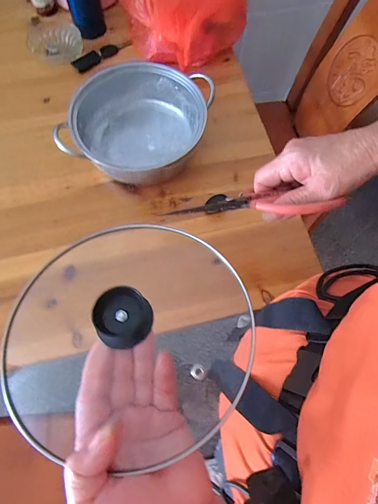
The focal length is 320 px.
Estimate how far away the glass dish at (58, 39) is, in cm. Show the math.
Endpoints: (27, 42), (83, 42)
Actual size ≈ 11.0 cm
Apparent size = 83 − 27 = 56 px
Distance from the camera = focal length × actual size ÷ apparent size = 320 × 11.0 ÷ 56 = 62.9 cm
